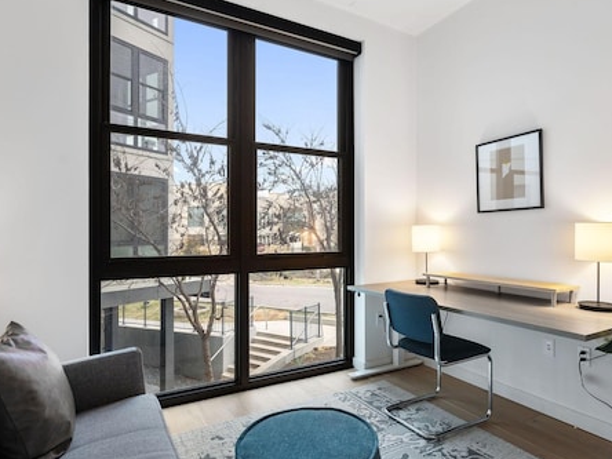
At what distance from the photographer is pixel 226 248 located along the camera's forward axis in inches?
118

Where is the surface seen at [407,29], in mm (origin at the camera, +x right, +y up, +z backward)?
(933, 1821, -3581)

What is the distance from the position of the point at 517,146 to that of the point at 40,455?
3.04m

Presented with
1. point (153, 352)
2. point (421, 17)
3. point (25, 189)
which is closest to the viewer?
point (25, 189)

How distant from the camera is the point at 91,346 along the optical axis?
102 inches

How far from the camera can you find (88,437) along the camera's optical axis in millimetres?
1582

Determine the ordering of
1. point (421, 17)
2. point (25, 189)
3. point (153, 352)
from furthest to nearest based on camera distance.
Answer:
1. point (421, 17)
2. point (153, 352)
3. point (25, 189)

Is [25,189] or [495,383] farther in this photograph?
[495,383]

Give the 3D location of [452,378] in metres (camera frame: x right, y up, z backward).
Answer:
(1.19, -1.21, -3.15)

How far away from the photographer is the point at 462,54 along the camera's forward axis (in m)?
3.18

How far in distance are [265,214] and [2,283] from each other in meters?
1.63

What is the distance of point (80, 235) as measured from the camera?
247 cm

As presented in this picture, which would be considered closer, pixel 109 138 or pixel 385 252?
pixel 109 138

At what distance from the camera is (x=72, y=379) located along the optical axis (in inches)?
72.1

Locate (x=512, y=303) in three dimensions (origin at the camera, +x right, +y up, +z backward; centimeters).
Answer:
(130, -47, -241)

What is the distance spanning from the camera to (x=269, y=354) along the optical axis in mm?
3190

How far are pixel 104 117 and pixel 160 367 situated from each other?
168 cm

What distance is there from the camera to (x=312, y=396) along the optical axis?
9.47ft

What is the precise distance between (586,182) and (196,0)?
9.17 ft

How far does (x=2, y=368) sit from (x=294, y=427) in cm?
101

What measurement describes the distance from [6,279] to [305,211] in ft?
6.45

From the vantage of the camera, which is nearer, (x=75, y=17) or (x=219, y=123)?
(x=75, y=17)

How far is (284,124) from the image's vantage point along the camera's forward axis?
325 centimetres
